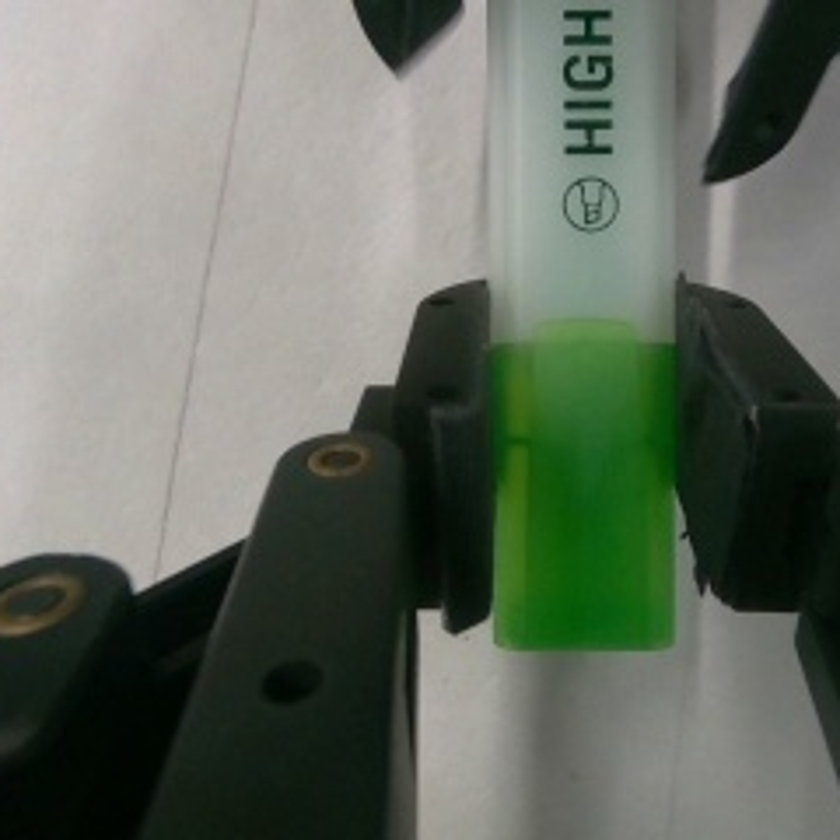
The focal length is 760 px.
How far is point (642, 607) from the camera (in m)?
0.092
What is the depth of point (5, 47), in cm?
14.9
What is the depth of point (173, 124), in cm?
14.4
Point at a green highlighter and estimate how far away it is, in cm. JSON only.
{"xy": [586, 316], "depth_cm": 9.0}
